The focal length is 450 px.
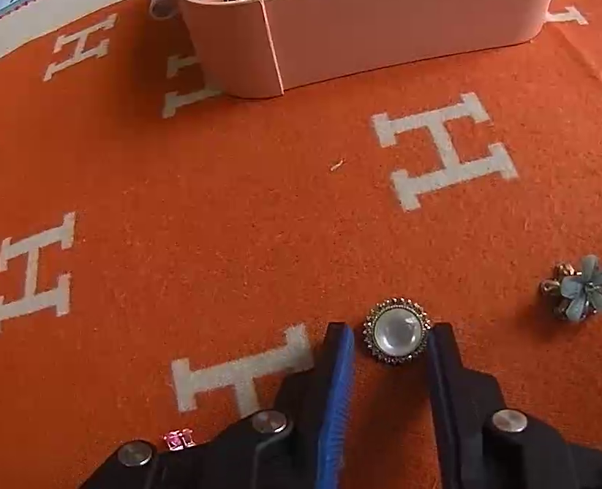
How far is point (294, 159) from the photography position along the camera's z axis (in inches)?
6.53

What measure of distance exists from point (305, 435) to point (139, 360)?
8.3cm

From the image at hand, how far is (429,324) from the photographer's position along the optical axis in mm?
128

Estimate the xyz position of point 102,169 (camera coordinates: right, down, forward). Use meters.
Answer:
(-0.088, -0.031, 0.182)

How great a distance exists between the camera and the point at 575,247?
131 millimetres

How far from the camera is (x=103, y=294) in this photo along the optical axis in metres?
0.154

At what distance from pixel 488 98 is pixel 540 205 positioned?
5.4 cm

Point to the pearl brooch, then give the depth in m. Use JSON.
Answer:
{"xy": [398, 328], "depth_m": 0.129}

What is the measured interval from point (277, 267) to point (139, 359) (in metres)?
0.057

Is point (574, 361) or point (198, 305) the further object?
point (198, 305)

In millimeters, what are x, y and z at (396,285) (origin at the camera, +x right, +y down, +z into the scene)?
(30, 13, 138)

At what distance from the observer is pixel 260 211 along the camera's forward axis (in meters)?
0.158

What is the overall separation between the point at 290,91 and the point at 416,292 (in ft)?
0.332

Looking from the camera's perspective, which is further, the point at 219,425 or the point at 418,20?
the point at 418,20

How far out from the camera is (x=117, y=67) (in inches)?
8.43

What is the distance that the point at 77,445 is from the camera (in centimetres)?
13.1

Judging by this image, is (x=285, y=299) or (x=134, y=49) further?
(x=134, y=49)

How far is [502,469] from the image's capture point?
0.066m
